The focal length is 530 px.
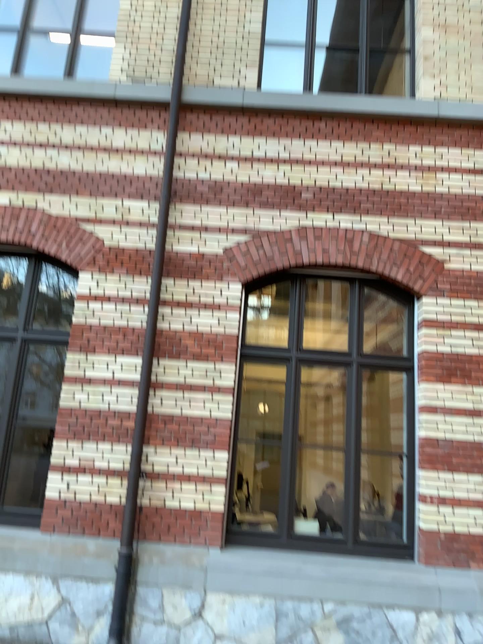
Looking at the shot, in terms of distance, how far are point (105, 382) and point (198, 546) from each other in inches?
64.1

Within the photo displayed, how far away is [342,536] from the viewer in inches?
184

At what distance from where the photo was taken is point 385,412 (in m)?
4.98

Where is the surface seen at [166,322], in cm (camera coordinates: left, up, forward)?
(69, -6, 495)

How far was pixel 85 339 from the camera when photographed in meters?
4.93

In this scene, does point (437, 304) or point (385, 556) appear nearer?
point (385, 556)

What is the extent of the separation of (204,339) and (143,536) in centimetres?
175

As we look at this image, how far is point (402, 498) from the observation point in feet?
15.6

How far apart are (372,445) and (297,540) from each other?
3.63 ft

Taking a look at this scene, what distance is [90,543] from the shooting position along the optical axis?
4.46 metres

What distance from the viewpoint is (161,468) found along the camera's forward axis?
466cm

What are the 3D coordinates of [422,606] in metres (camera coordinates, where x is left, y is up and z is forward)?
(-1.47, -2.35, 4.30)

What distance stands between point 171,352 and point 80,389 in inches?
34.6

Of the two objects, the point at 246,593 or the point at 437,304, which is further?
the point at 437,304

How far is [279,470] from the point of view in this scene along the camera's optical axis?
491 cm

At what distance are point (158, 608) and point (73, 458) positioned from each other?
1.43 metres

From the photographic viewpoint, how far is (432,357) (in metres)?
4.87

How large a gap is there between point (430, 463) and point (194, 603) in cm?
231

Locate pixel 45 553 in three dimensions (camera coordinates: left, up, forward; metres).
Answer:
(1.62, -1.98, 4.44)

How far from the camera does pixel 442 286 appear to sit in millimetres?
4941
